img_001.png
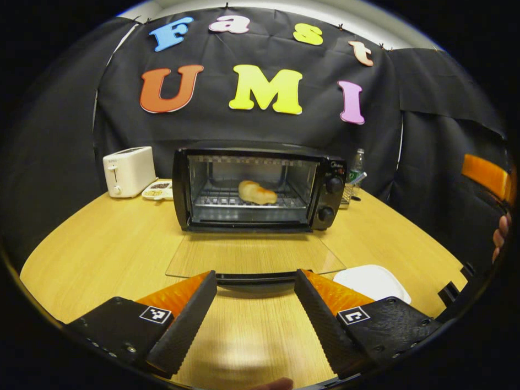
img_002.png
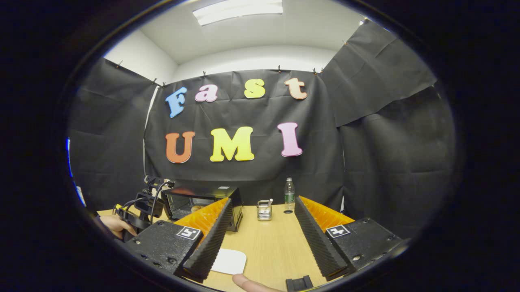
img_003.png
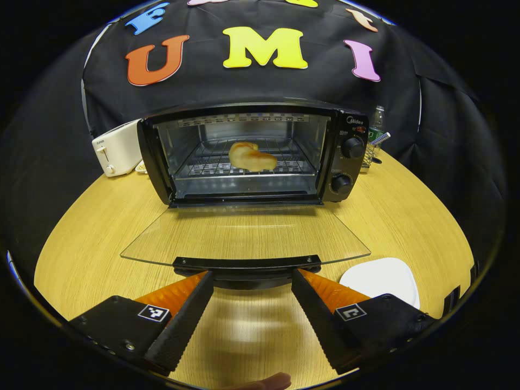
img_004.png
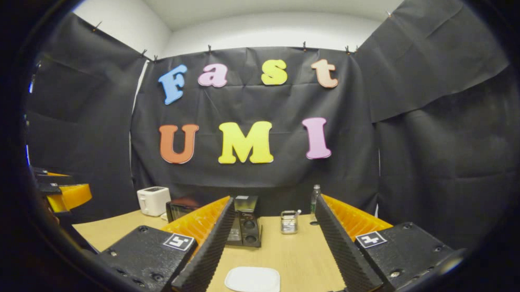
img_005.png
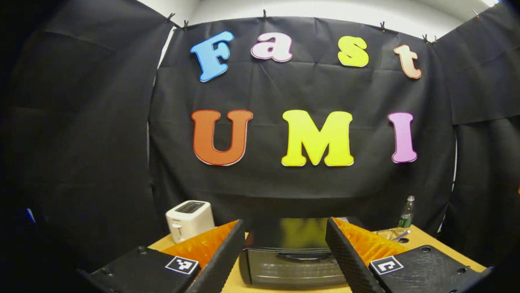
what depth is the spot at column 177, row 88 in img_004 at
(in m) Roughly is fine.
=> 1.14m
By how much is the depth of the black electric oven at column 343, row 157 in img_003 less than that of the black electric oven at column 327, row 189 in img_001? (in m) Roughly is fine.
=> 0.09m
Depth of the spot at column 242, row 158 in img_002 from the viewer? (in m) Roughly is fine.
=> 1.00m
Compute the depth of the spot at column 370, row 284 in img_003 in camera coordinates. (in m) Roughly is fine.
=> 0.16m
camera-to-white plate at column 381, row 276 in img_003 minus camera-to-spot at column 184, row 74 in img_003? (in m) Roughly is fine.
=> -0.31m
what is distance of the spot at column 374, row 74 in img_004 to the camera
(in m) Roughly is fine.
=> 0.90m
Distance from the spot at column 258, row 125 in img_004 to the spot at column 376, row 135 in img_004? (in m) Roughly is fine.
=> 0.84m
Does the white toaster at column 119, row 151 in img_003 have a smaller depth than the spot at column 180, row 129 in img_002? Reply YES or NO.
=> YES
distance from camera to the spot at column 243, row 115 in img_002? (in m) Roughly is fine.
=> 1.07m
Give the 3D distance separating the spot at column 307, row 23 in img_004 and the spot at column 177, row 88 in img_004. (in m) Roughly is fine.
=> 1.72m
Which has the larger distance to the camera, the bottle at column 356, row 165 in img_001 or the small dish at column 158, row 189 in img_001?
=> the bottle
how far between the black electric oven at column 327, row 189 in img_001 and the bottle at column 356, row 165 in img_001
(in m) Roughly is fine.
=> 0.41m
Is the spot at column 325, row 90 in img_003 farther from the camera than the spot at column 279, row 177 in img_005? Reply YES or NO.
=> NO
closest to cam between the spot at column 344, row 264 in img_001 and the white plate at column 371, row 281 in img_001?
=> the white plate at column 371, row 281 in img_001
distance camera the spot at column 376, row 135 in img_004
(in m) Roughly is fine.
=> 0.98m
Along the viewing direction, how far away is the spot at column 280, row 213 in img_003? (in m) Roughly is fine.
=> 0.29m
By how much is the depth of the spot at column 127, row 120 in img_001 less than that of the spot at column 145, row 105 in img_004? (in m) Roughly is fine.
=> 0.53m
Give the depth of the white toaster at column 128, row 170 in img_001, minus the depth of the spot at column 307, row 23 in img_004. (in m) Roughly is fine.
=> -1.03m
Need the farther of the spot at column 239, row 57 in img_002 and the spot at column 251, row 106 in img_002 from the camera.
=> the spot at column 239, row 57 in img_002
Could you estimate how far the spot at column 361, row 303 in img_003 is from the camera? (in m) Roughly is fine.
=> 0.07m
